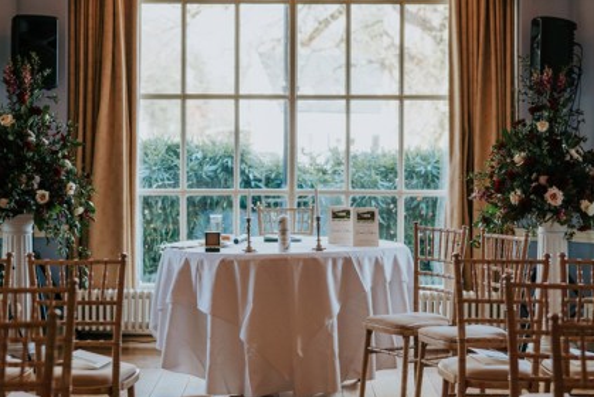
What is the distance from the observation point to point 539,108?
23.8 ft

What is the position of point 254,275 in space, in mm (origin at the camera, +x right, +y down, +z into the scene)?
(-256, 465, 6123)

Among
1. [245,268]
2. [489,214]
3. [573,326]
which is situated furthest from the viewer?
[489,214]

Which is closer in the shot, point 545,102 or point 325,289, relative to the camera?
point 325,289

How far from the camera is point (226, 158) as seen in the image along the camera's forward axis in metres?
8.71

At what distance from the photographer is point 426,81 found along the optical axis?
28.4ft

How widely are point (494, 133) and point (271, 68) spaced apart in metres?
1.97

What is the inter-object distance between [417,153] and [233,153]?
1585mm

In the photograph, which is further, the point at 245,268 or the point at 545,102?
the point at 545,102

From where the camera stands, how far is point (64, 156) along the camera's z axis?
7.71m

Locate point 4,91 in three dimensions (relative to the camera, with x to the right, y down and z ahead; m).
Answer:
(-2.39, -0.87, 8.25)

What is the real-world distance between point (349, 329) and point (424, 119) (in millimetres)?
2854

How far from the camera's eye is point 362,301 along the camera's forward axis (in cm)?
636

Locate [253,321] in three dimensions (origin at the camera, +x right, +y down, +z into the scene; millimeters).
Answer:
(-263, 734, 6092)

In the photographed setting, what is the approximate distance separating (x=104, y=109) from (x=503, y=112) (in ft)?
10.8

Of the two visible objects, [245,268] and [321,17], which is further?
[321,17]

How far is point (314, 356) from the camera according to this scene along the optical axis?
618 centimetres

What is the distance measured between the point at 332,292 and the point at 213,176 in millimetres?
2803

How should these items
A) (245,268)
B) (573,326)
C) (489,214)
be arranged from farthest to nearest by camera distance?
(489,214) > (245,268) > (573,326)

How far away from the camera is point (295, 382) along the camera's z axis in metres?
6.18

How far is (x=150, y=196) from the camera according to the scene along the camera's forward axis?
343 inches

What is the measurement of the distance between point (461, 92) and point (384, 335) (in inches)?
102

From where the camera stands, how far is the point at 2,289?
3759mm
